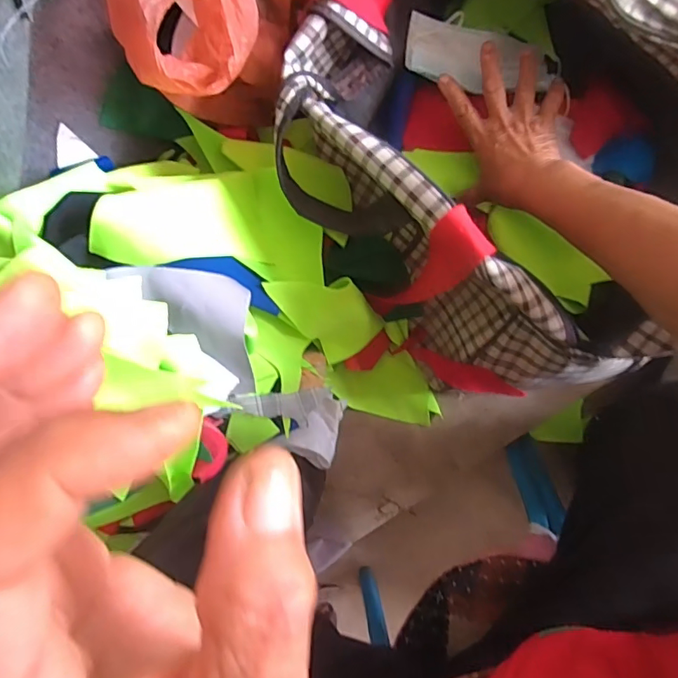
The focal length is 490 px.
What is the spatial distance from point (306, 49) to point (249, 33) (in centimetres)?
4.9

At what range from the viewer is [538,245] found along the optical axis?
0.548 metres

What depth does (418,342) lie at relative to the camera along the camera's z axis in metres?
0.565

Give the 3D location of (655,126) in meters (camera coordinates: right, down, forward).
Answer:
(0.328, -0.219, 0.484)

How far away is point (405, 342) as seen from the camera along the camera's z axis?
1.869ft

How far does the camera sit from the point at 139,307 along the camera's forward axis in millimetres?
389

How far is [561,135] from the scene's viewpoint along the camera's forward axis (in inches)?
20.54

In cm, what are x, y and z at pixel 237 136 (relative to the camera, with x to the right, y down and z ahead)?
(-10.4, -21.4, 53.1)

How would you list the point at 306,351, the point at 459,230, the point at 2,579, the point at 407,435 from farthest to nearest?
the point at 407,435
the point at 306,351
the point at 459,230
the point at 2,579

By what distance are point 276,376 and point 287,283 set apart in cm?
9.1

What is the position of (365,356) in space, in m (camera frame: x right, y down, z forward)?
(0.034, 0.022, 0.574)

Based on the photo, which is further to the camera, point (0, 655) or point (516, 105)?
point (516, 105)

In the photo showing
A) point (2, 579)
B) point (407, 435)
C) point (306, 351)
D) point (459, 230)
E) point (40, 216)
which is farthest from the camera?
point (407, 435)

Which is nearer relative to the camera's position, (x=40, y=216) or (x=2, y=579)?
(x=2, y=579)

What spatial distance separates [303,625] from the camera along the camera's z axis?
0.093 m

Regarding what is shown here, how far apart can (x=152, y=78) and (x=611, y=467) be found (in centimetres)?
48.2

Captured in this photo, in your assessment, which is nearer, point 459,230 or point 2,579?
point 2,579

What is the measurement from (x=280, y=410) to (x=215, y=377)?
0.075 metres

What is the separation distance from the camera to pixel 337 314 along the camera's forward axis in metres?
0.499

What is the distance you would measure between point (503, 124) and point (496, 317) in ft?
0.604

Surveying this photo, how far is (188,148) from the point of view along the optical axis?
55.9cm

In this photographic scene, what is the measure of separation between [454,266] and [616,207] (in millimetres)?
125

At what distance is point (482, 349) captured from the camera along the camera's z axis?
48.9 centimetres
